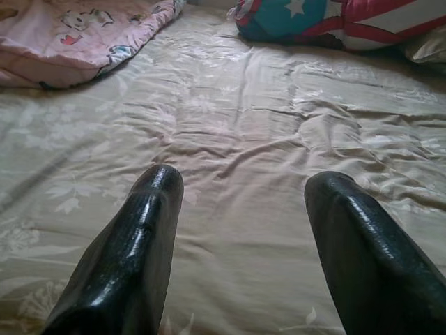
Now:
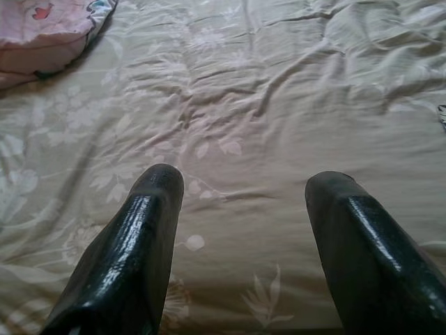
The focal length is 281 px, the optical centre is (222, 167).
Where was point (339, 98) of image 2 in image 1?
[294, 182]
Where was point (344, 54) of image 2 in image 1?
[309, 150]
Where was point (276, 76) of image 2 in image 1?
[248, 150]
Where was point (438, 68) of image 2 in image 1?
[378, 183]
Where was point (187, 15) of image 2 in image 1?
[192, 81]
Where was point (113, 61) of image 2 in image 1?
[114, 95]
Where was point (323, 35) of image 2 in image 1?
[296, 131]
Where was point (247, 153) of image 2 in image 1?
[200, 206]
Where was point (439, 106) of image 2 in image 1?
hidden
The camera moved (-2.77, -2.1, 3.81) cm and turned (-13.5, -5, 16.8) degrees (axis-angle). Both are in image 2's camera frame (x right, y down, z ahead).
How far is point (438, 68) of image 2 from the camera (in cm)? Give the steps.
Same point in image 1: (378, 183)
Lens distortion: too large to triangulate
Estimated depth ≈ 42.5 cm
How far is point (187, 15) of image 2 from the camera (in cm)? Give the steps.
Same point in image 1: (192, 81)
Lens distortion: small
Corrected for the turn = (192, 81) rotated by (13.5, 5, -16.8) degrees = (179, 14)
Disparity in x = 179 − 187 = -8 px, too small to triangulate
Estimated depth ≈ 65.5 cm
